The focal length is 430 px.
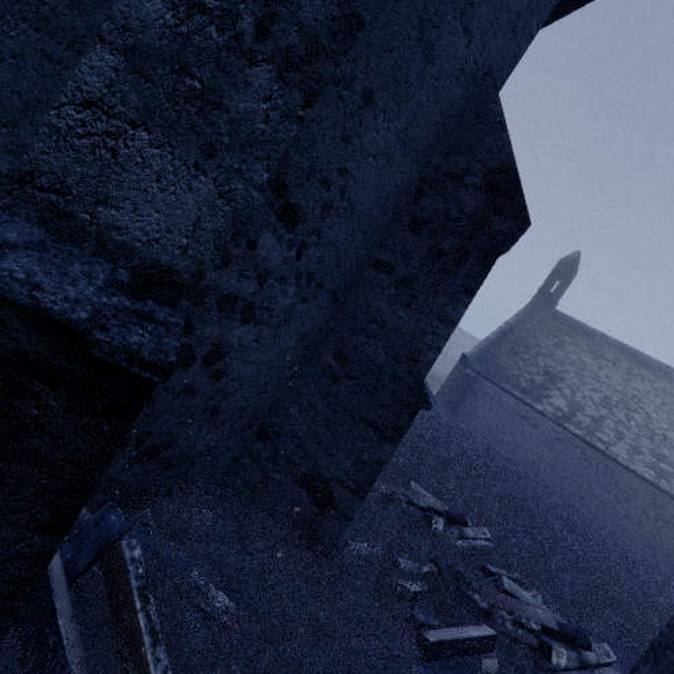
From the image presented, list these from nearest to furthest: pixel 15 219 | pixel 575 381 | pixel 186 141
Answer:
pixel 15 219, pixel 186 141, pixel 575 381

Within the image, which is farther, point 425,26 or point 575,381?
point 575,381

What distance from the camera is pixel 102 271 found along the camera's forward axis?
1.24 m

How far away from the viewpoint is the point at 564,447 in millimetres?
22917

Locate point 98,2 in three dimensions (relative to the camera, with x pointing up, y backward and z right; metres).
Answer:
(1.58, -1.83, -1.13)

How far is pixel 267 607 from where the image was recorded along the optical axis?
3.47m

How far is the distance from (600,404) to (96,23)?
1076 inches

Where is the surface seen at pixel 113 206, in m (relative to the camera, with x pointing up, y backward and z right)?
(0.40, -1.22, -0.68)

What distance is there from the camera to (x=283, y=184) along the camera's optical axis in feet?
9.29

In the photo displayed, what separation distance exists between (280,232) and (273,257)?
0.21 meters

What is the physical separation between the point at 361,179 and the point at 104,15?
2076 millimetres

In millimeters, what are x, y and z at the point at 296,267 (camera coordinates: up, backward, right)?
(575, -3447, -335)

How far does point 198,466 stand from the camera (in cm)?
398

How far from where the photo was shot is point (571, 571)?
9584 millimetres

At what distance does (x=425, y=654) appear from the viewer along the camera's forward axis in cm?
442

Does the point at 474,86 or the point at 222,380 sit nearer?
the point at 222,380

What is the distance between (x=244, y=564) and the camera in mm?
3702

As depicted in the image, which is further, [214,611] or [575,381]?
[575,381]

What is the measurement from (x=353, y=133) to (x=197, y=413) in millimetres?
2517

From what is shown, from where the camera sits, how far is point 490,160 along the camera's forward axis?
399 centimetres

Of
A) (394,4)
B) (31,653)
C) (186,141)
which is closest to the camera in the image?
(186,141)

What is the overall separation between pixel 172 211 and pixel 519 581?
25.6 feet

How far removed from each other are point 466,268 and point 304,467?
2.48 m
